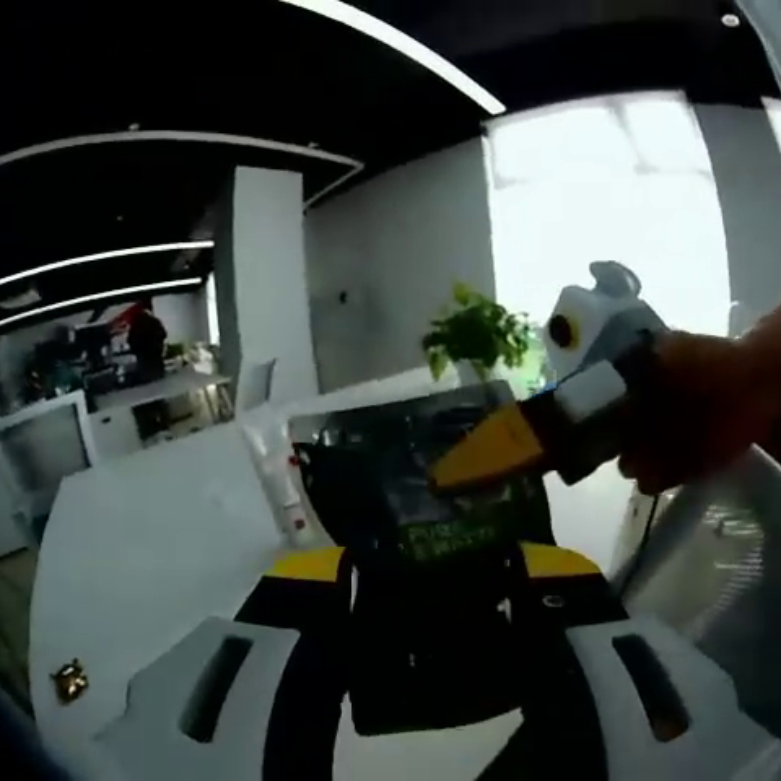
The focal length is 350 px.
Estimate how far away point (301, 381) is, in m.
2.988
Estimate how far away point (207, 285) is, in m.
4.983
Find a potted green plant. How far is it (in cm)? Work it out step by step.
Pixel: (479, 334)
Endpoints: (460, 374), (495, 303)
Size in the image = sqrt((495 - 460)^2 + (374 - 303)^2) = 79 px
True size: about 27.6 cm
Distance = focal length * true size / size in the image = 350 * 27.6 / 79 = 122.3 cm
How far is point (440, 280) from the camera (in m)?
2.823
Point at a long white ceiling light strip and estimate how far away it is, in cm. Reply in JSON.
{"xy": [192, 280], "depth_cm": 486.0}
